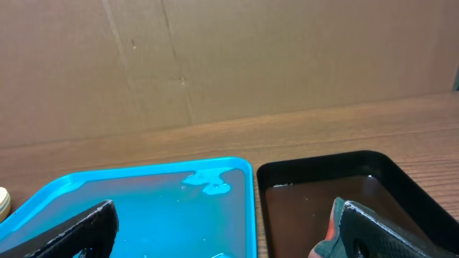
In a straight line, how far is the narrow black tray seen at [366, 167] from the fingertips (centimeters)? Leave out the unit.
33.5
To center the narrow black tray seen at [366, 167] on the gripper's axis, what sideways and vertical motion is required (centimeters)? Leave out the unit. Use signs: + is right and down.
[21.0, 13.0]
